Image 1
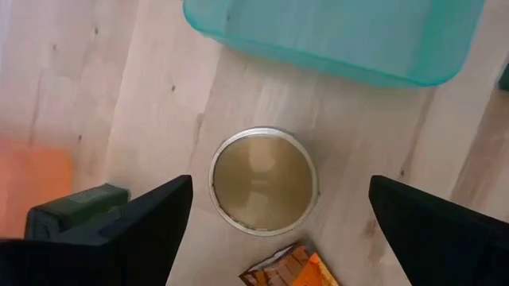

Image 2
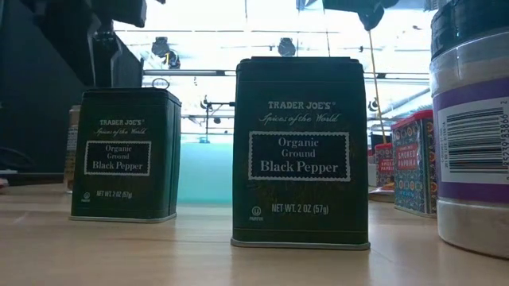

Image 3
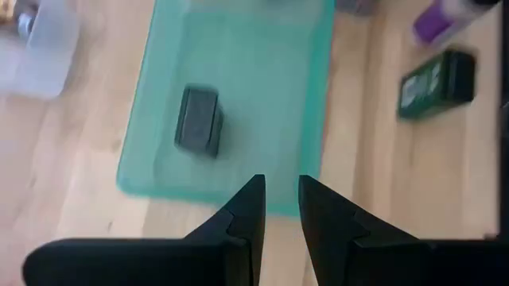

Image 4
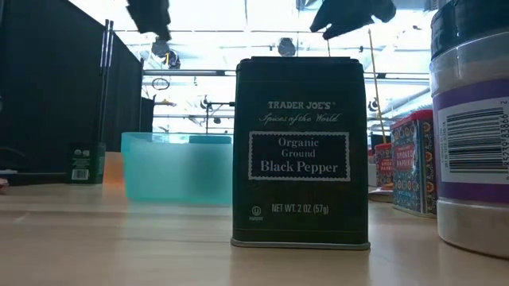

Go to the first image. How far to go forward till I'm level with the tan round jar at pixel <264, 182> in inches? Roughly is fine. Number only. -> 1
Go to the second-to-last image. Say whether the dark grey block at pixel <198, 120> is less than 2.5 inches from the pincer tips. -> No.
